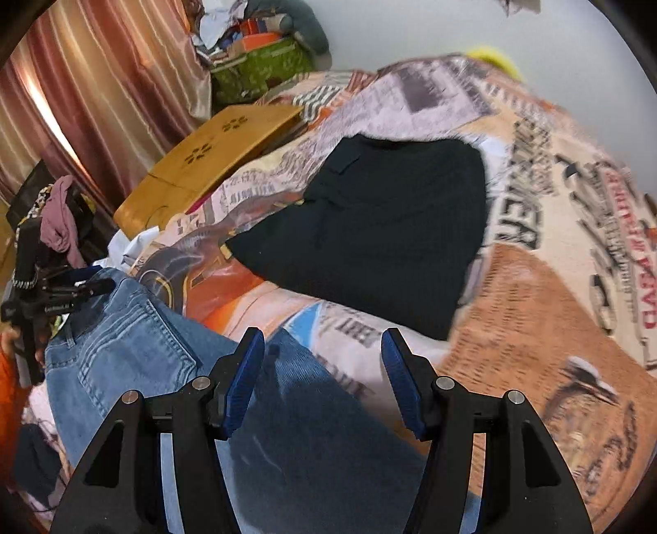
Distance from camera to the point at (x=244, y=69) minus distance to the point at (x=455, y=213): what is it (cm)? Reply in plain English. 77.2 cm more distance.
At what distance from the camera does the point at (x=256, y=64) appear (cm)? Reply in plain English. Roughly 92.3 cm from the viewpoint.
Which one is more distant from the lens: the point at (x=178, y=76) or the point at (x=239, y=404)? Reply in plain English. It's the point at (x=178, y=76).
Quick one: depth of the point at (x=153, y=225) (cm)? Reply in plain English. Maybe 43.1 cm.
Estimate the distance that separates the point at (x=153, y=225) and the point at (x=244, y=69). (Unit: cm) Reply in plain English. Straight line: 108.8 cm.
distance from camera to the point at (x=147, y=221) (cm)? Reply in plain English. Roughly 44.5 cm.
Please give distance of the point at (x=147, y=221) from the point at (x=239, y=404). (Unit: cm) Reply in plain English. Close to 52.8 cm.
